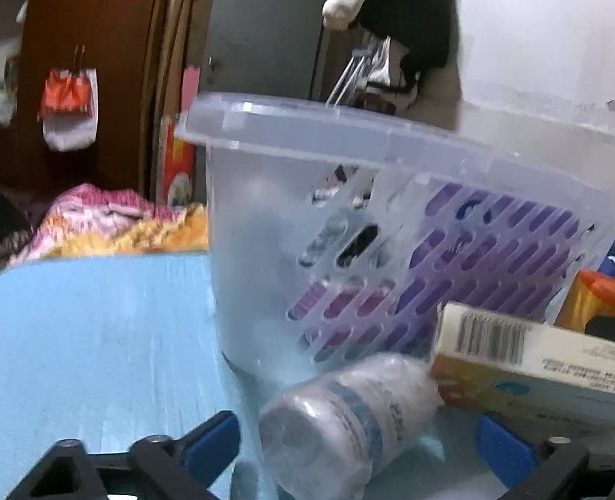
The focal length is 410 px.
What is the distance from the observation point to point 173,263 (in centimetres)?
30.9

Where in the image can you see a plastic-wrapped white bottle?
(345, 428)

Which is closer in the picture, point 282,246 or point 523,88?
point 282,246

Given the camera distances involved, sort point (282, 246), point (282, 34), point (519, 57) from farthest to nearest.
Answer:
point (282, 34)
point (519, 57)
point (282, 246)

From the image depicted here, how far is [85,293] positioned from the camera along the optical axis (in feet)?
0.830

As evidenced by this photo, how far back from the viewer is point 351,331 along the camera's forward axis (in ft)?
0.628

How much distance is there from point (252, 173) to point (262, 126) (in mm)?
21

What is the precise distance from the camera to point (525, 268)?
0.206 m

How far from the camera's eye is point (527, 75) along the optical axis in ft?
3.133

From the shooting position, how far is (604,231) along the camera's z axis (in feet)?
0.686

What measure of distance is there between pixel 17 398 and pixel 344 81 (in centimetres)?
195.8

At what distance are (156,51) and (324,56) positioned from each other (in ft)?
3.664

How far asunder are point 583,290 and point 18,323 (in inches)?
13.79

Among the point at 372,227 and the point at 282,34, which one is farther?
the point at 282,34

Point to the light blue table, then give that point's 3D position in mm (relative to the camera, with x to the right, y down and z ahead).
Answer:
[83,351], at (-127, 50, 199)

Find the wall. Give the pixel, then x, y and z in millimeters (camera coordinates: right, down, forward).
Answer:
(515, 27), at (581, -702, 975)

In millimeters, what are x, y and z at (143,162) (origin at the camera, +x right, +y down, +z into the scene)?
(-965, -539, 2240)

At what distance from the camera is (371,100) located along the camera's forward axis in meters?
1.681

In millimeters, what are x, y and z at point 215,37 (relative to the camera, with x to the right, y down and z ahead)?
(-602, -1358, 2285)

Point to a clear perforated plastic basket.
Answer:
[388, 219]

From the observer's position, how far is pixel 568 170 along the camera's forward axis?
0.841 metres
